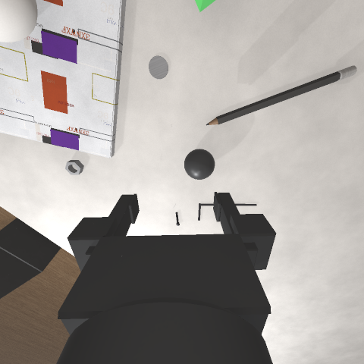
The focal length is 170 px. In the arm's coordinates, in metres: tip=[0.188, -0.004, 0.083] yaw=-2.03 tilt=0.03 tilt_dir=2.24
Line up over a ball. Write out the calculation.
Ball: pixel (199, 164)
Going straight down, the gripper lands at: (178, 170)
Gap right in the image ≈ 0.024 m
Gap up in the image ≈ 0.022 m
Image right, in the arm's axes = (cos(yaw), sin(yaw)) = (cos(-2.03), sin(-2.03)) = (-0.443, -0.896)
Image up, in the arm's axes = (-sin(yaw), cos(yaw)) = (0.896, -0.443)
Move = gap right × image right + gap up × image up = 0.024 × (-0.443, -0.896) + 0.022 × (0.896, -0.443) = (0.009, -0.031) m
Goal = tip + move = (0.188, -0.004) + (0.009, -0.031) = (0.197, -0.035) m
Distance to move = √(0.009² + (-0.031)²) = 0.032 m
Lined up already (within 0.02 m)? 0.032 ≥ 0.02, so no
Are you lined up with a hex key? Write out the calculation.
Hex key: pixel (200, 205)
Going straight down, the gripper lands at: (178, 170)
Gap right in the image ≈ 0.028 m
Gap up in the image ≈ -0.051 m
Image right, in the arm's axes = (cos(yaw), sin(yaw)) = (cos(-2.03), sin(-2.03)) = (-0.443, -0.896)
Image up, in the arm's axes = (-sin(yaw), cos(yaw)) = (0.896, -0.443)
Move = gap right × image right + gap up × image up = 0.028 × (-0.443, -0.896) + (-0.051) × (0.896, -0.443) = (-0.058, -0.002) m
Goal = tip + move = (0.188, -0.004) + (-0.058, -0.002) = (0.130, -0.006) m
Distance to move = √((-0.058)² + (-0.002)²) = 0.058 m
Lined up (within 0.02 m)? 0.058 ≥ 0.02, so no
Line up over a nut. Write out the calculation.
Nut: pixel (72, 169)
Going straight down, the gripper lands at: (178, 170)
Gap right in the image ≈ -0.128 m
Gap up in the image ≈ 0.006 m
Image right, in the arm's axes = (cos(yaw), sin(yaw)) = (cos(-2.03), sin(-2.03)) = (-0.443, -0.896)
Image up, in the arm's axes = (-sin(yaw), cos(yaw)) = (0.896, -0.443)
Move = gap right × image right + gap up × image up = -0.128 × (-0.443, -0.896) + 0.006 × (0.896, -0.443) = (0.062, 0.112) m
Goal = tip + move = (0.188, -0.004) + (0.062, 0.112) = (0.250, 0.108) m
Distance to move = √(0.062² + 0.112²) = 0.128 m
Lined up already (within 0.02 m)? 0.128 ≥ 0.02, so no
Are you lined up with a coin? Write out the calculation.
Coin: pixel (158, 67)
Going straight down, the gripper lands at: (178, 170)
Gap right in the image ≈ -0.014 m
Gap up in the image ≈ 0.108 m
Image right, in the arm's axes = (cos(yaw), sin(yaw)) = (cos(-2.03), sin(-2.03)) = (-0.443, -0.896)
Image up, in the arm's axes = (-sin(yaw), cos(yaw)) = (0.896, -0.443)
Move = gap right × image right + gap up × image up = -0.014 × (-0.443, -0.896) + 0.108 × (0.896, -0.443) = (0.103, -0.035) m
Goal = tip + move = (0.188, -0.004) + (0.103, -0.035) = (0.291, -0.039) m
Distance to move = √(0.103² + (-0.035)²) = 0.109 m
Lined up (within 0.02 m)? 0.109 ≥ 0.02, so no
